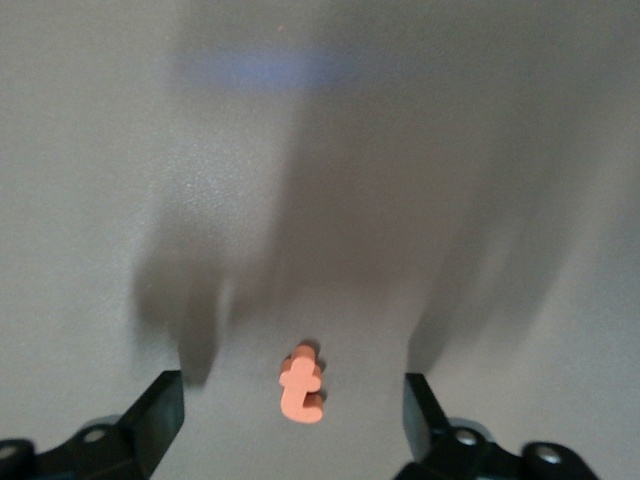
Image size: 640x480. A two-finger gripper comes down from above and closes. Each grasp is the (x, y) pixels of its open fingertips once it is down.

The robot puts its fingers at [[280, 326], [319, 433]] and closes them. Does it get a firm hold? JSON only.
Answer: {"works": true}

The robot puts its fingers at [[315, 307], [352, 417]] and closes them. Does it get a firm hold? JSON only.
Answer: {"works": false, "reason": "slips"}

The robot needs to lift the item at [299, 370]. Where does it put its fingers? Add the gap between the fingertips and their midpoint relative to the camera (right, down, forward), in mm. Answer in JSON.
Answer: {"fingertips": [[254, 382], [347, 379]], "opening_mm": 38, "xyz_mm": [-9, 57, 157]}

